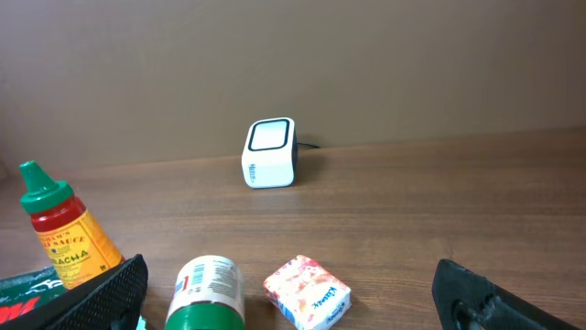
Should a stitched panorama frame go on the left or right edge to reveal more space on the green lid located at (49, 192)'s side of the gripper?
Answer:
left
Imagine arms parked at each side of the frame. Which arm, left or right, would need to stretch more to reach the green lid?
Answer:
right
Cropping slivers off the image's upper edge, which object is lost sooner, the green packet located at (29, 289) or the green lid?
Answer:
the green lid
